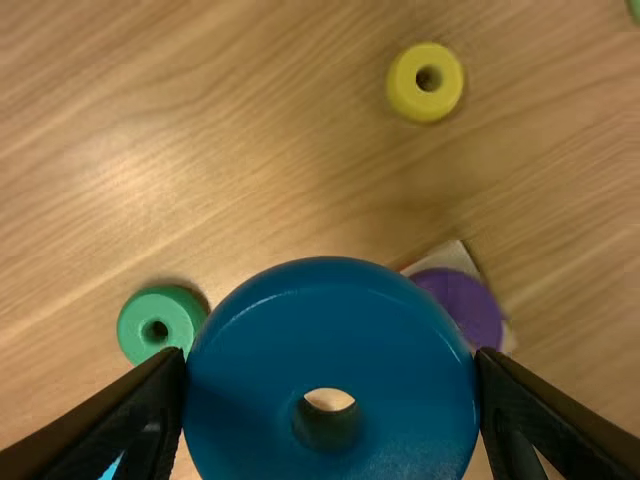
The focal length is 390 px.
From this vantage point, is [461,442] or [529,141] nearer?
[461,442]

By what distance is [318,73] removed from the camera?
26.2 centimetres

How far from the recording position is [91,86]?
0.852 feet

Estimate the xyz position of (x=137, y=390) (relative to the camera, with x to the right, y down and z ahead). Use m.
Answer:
(-0.032, 0.026, 0.067)

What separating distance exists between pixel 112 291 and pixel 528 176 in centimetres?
30.0

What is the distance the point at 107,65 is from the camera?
259 millimetres

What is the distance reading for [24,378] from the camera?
0.274m

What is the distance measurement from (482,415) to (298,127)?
222 mm

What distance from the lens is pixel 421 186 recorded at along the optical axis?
26.9 cm

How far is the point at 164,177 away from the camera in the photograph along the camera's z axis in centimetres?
26.6

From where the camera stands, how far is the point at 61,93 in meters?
0.260

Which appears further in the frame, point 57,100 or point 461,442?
point 57,100

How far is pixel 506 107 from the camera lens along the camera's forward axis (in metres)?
0.266

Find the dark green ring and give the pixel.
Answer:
(135,322)

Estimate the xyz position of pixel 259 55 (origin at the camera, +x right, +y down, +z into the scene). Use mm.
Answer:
(-43, -122, 261)

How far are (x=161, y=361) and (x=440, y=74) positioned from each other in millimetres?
236

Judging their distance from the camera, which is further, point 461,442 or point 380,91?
point 380,91

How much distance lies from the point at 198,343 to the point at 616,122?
31.3cm

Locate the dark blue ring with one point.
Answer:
(245, 375)
